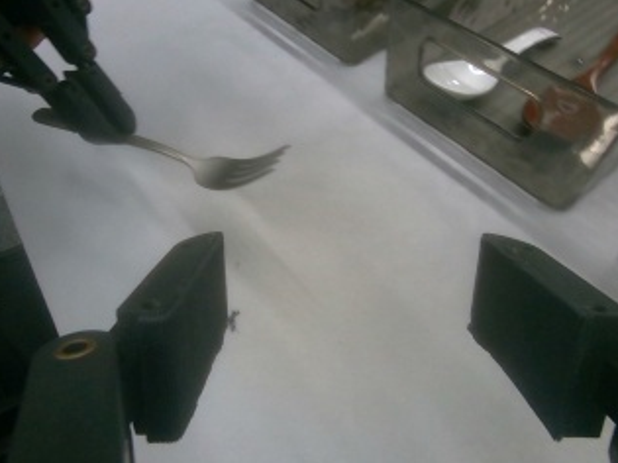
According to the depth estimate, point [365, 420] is 19cm from the camera.
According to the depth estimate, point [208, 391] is 21cm from the camera.
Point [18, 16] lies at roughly 21cm from the camera.
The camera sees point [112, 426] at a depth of 5cm.
